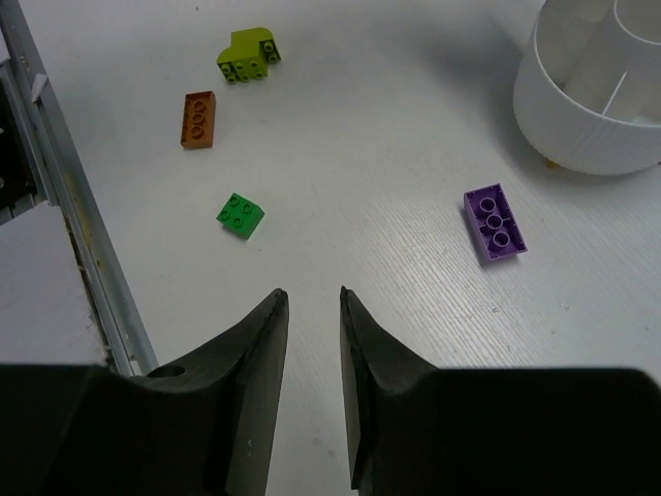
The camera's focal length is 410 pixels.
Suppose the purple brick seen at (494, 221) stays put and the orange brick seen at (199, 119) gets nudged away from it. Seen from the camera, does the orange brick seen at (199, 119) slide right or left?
left
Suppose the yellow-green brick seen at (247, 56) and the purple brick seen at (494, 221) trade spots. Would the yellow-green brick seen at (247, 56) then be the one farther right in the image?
yes
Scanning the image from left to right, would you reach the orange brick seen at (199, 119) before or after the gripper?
before
